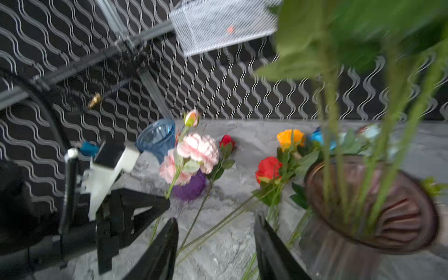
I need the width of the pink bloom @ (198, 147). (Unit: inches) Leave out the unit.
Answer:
1.7
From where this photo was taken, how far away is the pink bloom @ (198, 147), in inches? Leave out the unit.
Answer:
9.9
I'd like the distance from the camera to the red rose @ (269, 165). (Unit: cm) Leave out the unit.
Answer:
40.7
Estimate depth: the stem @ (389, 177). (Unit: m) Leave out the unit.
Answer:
0.134
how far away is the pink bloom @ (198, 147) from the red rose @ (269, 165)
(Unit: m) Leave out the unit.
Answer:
0.236
